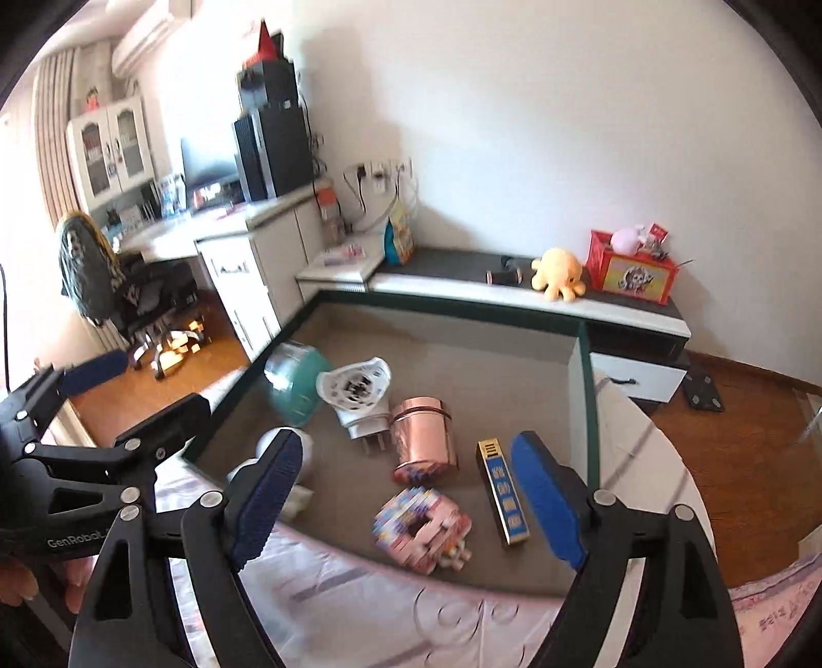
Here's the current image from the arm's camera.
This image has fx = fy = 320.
* **the copper jar located at column 421, row 421 overall length (m):** 0.059
* **the box located at column 640, row 277 → the copper jar located at column 421, row 421 length (m):** 1.114
* **width across the copper jar located at column 421, row 421 (m):** 0.041
* **sensor-to-box located at column 640, row 277 distance (m):** 0.881
